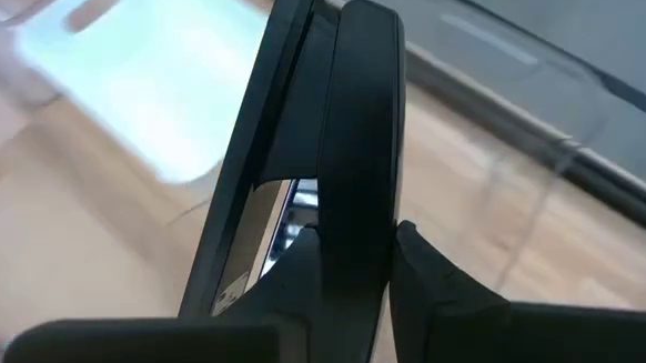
For this image, is the point at 473,113 less than 56 centimetres away from the camera? True or false? Answer: true
For this image, is the point at 534,243 less than 20 centimetres away from the camera? True or false? Answer: false
For this image, is the point at 554,295 less than 70 centimetres away from the camera? True or false? Answer: true
For this image, is the black stapler near 326,169 less than 20 centimetres away from the camera? True or false? Answer: true
For this image, is the point at 599,49 less than 90 centimetres away from the camera? True or false? Answer: true
For this image, is the point at 208,250 less than 20 centimetres away from the camera? True or false? Answer: true
Find the real distance, not the image one, between the point at 208,250 and the black stapler near 326,169. Roughly is fine. Answer: 5 centimetres
Along the viewing direction, how far away is the point at 220,17? Roughly is fine. Answer: 33 centimetres
